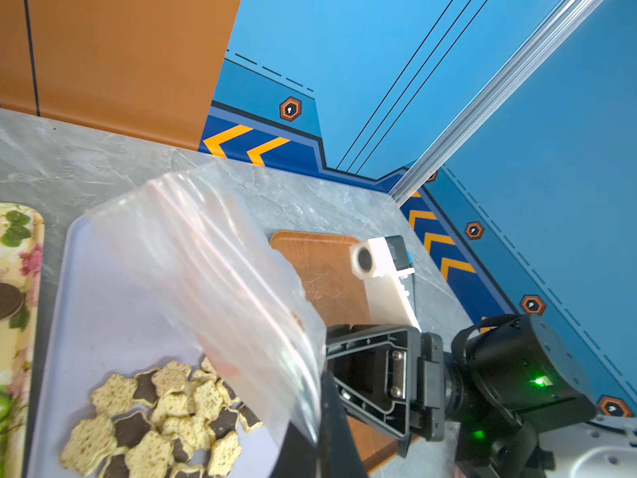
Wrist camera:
the spot at x=132, y=80 depth value (cm): 37
camera-nearest of the spot at x=50, y=294 and the spot at x=358, y=156: spot at x=50, y=294
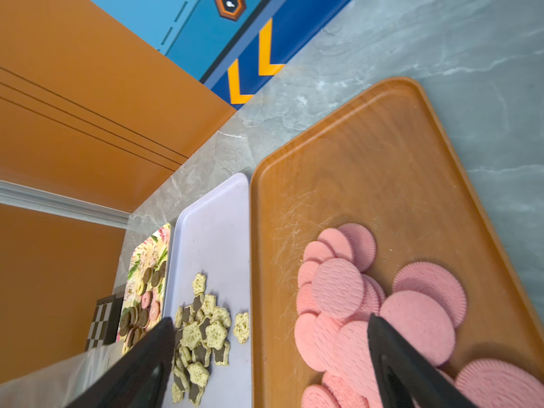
the spot at x=252, y=358 depth value (cm): 24
camera-nearest of the lilac tray at x=213, y=219 and the spot at x=413, y=108: spot at x=413, y=108
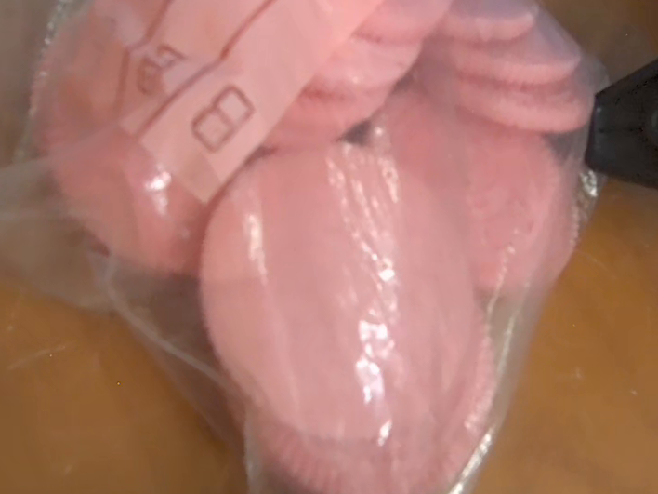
the spot at x=593, y=280 depth value (cm): 14
camera-nearest of the spot at x=559, y=89 and the spot at x=58, y=472: spot at x=58, y=472
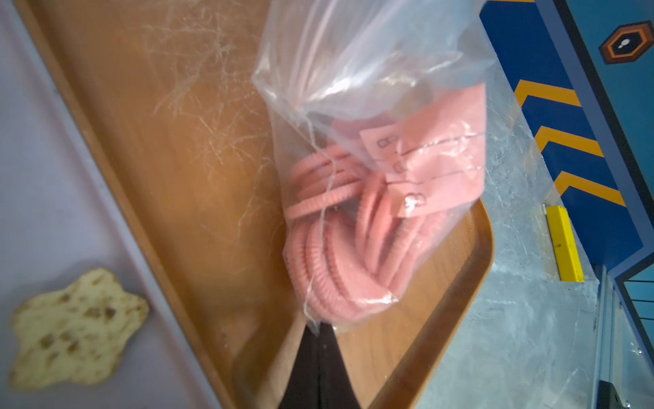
the brown tray at x=177, y=141 depth value (cm): 10
camera-nearest of the spot at x=213, y=121 and the spot at x=462, y=154: spot at x=462, y=154
